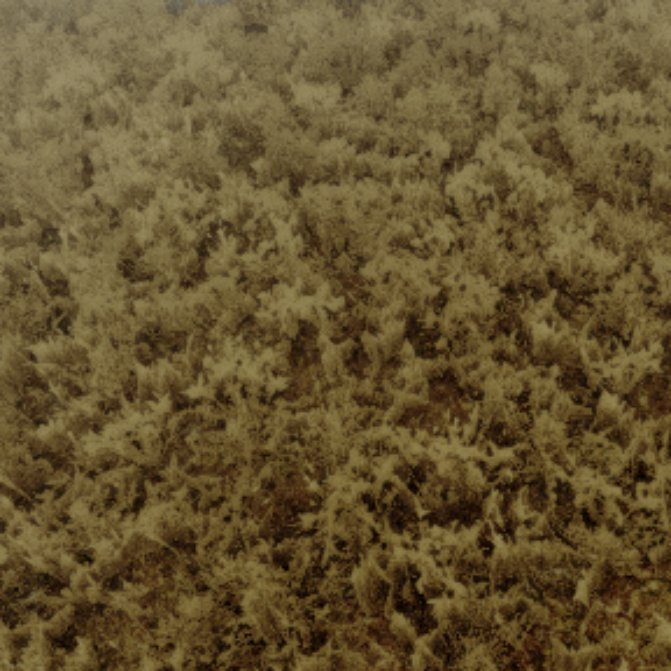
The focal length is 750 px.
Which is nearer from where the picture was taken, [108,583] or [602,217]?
[108,583]

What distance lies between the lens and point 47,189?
6901 millimetres

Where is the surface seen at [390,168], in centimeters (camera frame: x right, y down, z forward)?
(52, -156, 674)

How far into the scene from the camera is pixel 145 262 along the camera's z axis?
253 inches

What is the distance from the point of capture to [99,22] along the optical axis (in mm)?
9000

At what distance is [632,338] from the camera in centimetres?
498

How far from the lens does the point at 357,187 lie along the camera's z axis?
6424 mm

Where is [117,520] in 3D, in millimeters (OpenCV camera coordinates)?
(-1251, 1036, 4989)

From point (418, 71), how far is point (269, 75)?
170cm

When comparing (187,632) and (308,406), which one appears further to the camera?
(308,406)

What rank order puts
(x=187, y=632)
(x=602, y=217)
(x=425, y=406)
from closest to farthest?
(x=187, y=632) → (x=425, y=406) → (x=602, y=217)

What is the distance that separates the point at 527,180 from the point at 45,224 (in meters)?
4.50

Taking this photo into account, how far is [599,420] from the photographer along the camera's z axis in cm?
494

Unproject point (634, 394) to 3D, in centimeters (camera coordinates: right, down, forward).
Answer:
(210, 40, 514)

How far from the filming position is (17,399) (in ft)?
20.1

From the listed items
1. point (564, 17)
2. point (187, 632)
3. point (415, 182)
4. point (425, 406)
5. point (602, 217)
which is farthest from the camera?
point (564, 17)

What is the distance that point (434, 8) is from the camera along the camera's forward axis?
7.90m

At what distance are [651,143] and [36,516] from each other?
5253 millimetres

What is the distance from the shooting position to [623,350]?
193 inches

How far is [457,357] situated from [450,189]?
1534mm

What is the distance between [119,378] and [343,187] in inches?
85.4

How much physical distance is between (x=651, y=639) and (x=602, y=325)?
2148 mm

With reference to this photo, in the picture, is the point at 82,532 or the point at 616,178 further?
the point at 616,178
